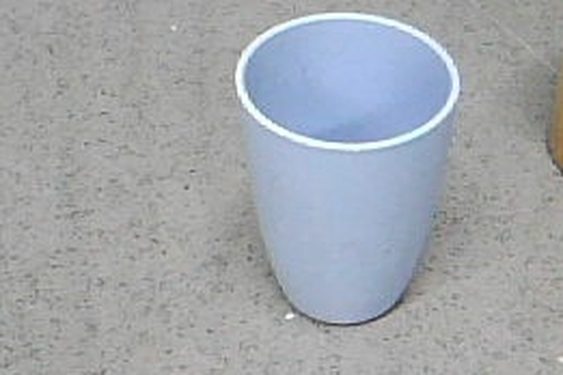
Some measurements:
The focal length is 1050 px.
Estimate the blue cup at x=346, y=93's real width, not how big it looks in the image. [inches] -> roughly 2.7 in
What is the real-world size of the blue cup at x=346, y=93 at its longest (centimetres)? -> Around 11.9 cm long.
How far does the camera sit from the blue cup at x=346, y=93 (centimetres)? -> Depth: 41.5 cm.
